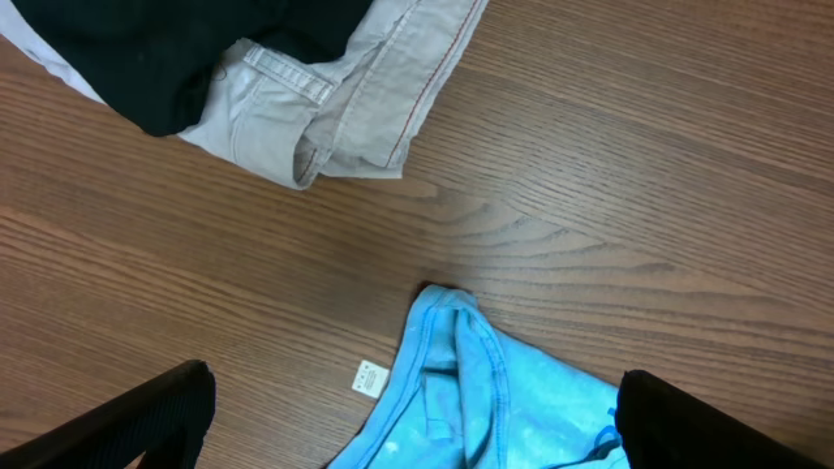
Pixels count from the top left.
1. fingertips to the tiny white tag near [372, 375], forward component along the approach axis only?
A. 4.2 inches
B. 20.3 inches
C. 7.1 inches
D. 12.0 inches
C.
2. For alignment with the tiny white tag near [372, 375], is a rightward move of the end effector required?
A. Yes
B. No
B.
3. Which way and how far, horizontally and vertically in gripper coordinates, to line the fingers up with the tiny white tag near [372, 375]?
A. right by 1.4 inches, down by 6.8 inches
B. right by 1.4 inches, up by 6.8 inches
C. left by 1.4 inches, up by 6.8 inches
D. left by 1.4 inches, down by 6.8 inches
D.
